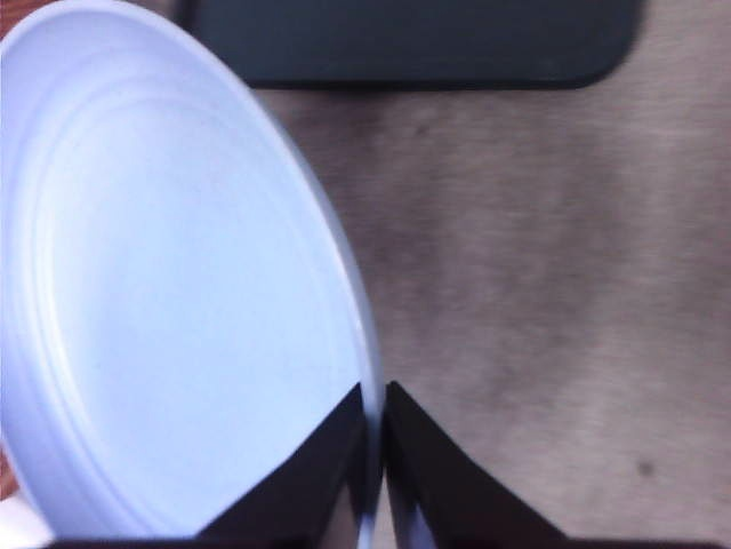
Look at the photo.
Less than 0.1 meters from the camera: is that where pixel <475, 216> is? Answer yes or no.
no
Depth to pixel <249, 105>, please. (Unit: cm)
That's 10.1 centimeters.
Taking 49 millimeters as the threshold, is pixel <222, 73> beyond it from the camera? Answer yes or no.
yes
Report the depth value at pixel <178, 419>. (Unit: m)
Close to 0.184 meters.
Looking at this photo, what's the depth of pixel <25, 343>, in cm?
Its depth is about 21.3 centimeters.
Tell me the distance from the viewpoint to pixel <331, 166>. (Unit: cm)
Estimated at 26.6 centimeters.
